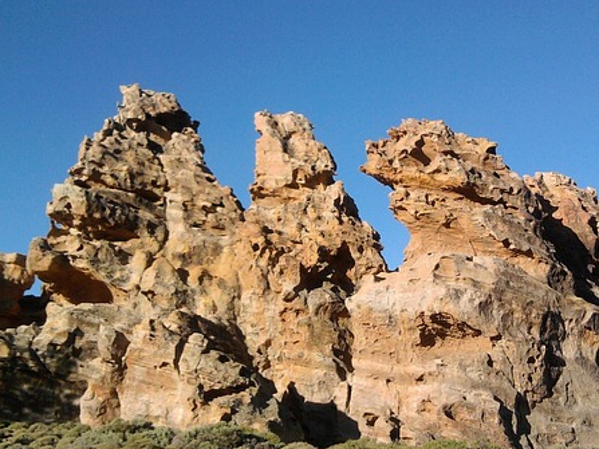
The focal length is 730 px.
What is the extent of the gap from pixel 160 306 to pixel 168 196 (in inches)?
247

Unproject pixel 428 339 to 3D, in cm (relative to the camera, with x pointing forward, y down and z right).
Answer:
(2512, 399, 446)

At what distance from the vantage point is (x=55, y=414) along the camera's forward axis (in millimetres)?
25490

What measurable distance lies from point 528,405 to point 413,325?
4.61 metres

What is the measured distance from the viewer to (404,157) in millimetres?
28682

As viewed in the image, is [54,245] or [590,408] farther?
[54,245]

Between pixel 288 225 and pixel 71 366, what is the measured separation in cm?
1018

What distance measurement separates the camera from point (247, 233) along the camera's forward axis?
30.4m

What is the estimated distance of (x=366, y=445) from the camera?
1716 centimetres

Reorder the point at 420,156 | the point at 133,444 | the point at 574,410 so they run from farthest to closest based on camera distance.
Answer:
1. the point at 420,156
2. the point at 574,410
3. the point at 133,444

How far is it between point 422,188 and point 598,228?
11.9m

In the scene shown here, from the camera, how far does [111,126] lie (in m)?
34.9

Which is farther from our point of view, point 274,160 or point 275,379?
point 274,160

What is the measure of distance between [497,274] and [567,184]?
13235mm

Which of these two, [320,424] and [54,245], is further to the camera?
[54,245]

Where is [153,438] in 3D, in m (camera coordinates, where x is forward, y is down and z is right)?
(20.13, 5.93, -4.04)

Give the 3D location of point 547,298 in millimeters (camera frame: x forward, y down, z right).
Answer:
(26101, 2657, 8935)

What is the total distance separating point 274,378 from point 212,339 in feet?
12.5

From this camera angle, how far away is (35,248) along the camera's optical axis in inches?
1181

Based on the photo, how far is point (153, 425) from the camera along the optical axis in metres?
22.8

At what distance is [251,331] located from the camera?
28.8 metres

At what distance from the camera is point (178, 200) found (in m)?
32.0

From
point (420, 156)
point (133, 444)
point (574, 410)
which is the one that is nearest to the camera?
point (133, 444)
